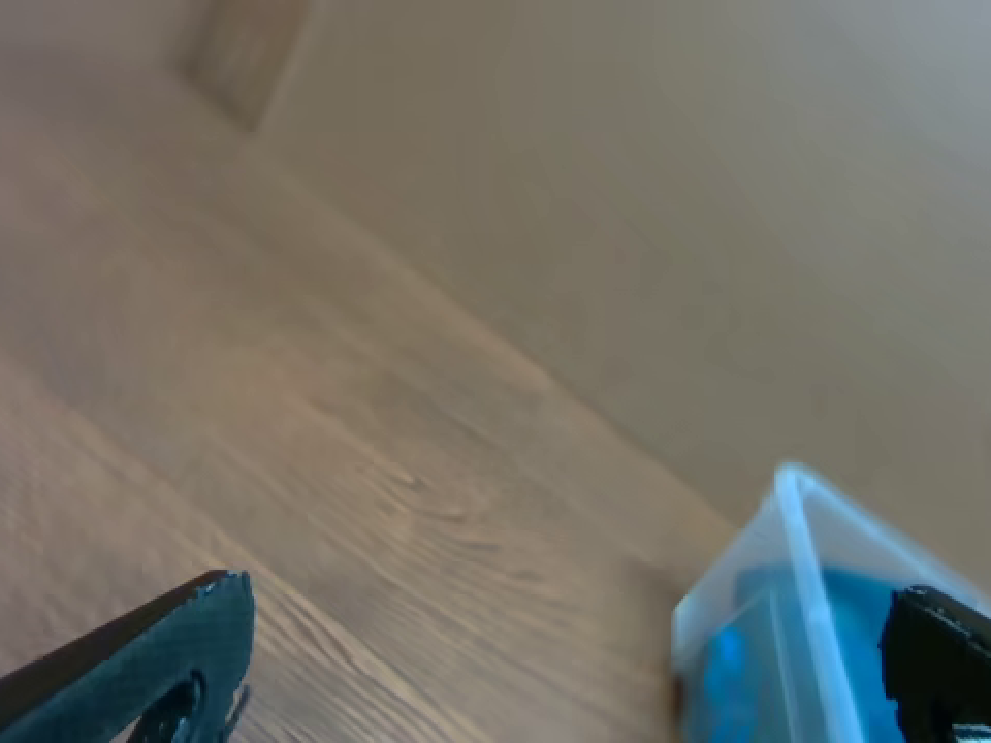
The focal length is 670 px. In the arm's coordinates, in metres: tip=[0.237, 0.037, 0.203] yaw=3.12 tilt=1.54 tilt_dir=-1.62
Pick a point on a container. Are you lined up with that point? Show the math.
Container: pixel (781, 616)
Going straight down, the gripper lands: below the picture
Gap right in the picture ≈ 0.210 m
Gap up in the picture ≈ 0.184 m
Picture right, in the arm's axes = (cos(yaw), sin(yaw)) = (cos(3.12), sin(3.12)) = (-1.000, 0.022)
Picture up, in the arm's axes = (-sin(yaw), cos(yaw)) = (-0.022, -1.000)
Move = gap right * picture right + gap up * picture up = 0.210 * (-1.000, 0.022) + 0.184 * (-0.022, -1.000) = (-0.214, -0.179) m
New position = tip + move = (0.237, 0.037) + (-0.214, -0.179) = (0.023, -0.142) m
Distance to move = sqrt((-0.214)^2 + (-0.179)^2) = 0.279 m
Lined up (within 0.02 m)? 0.279 >= 0.02, so no
